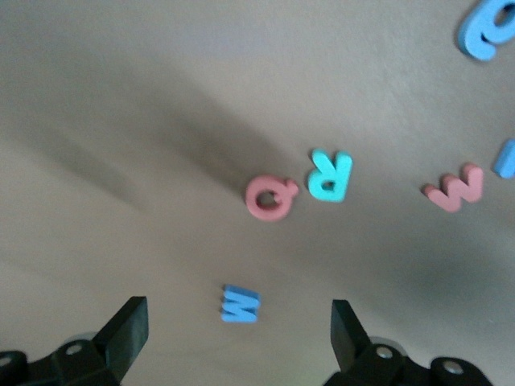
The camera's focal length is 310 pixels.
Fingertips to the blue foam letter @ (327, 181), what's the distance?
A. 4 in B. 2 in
A
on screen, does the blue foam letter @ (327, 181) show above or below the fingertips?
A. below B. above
B
